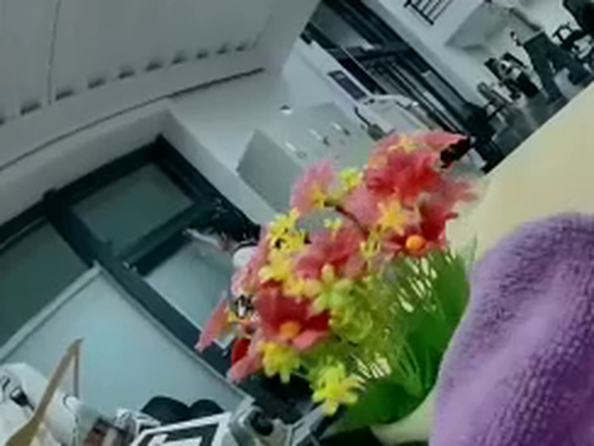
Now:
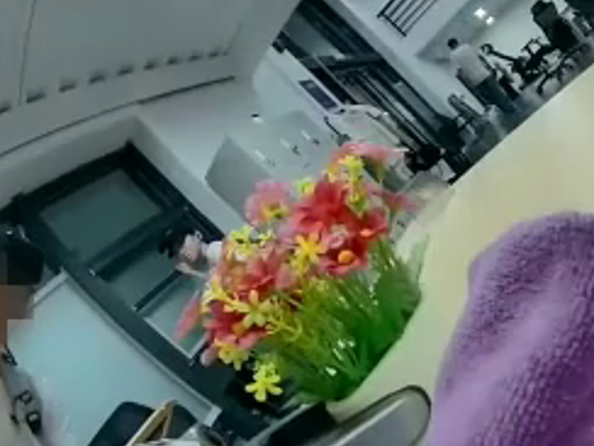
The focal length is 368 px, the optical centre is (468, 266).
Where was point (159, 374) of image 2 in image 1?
[195, 366]
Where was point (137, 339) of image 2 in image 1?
[173, 332]
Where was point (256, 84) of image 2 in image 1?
[286, 75]
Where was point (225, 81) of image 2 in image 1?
[254, 74]
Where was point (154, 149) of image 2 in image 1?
[185, 143]
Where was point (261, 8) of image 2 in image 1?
[288, 0]
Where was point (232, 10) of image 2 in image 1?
[258, 3]
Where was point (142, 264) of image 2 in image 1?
[176, 256]
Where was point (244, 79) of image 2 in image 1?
[274, 71]
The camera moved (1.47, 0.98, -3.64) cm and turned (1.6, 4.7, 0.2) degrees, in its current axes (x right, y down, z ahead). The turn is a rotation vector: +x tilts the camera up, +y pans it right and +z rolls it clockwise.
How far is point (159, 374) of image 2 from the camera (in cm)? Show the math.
Match in image 1: (195, 366)
Lens distortion: too large to triangulate
Depth by eye ≈ 180.3 cm
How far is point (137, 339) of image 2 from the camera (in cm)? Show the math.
Match in image 1: (173, 332)
Lens distortion: too large to triangulate
Depth by eye ≈ 175.6 cm
